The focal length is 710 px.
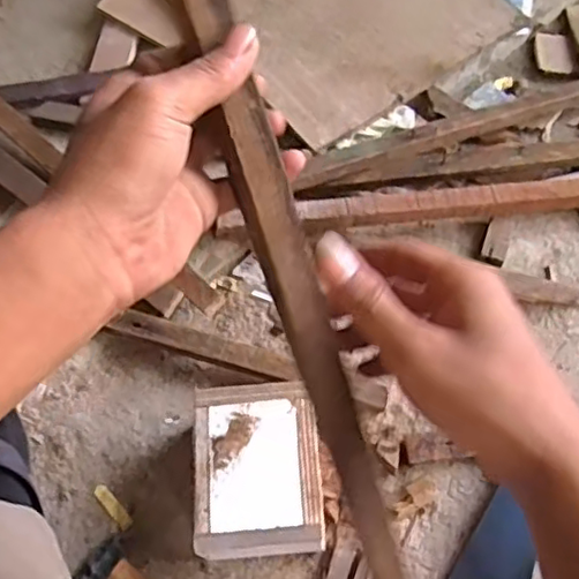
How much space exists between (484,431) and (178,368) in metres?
0.59

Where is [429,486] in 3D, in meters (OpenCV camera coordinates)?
(0.154, 0.216, 0.776)

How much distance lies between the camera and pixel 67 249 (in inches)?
10.66

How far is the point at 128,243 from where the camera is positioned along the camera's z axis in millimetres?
285

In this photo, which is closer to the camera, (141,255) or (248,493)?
(141,255)

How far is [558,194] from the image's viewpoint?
0.88m

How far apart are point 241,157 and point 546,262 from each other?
662mm

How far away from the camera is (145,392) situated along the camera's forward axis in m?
0.82

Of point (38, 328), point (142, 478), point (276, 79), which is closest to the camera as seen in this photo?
point (38, 328)

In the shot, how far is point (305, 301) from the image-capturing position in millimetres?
350

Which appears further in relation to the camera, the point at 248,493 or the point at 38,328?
the point at 248,493

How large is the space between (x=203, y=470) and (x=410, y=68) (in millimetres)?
577

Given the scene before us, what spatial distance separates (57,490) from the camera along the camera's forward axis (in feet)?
2.54

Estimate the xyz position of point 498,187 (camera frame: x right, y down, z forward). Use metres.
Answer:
(0.261, -0.127, 0.887)

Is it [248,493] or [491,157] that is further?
[491,157]

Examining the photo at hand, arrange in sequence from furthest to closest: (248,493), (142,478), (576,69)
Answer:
(576,69)
(142,478)
(248,493)

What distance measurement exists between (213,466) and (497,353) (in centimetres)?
46.0

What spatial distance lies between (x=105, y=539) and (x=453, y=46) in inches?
29.29

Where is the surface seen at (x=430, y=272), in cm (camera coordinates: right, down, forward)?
(6.5, -0.8, 32.8)

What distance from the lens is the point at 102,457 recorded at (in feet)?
2.61

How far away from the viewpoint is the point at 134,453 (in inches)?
31.62

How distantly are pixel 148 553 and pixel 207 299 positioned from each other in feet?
0.94

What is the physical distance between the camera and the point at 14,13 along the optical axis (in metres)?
1.02
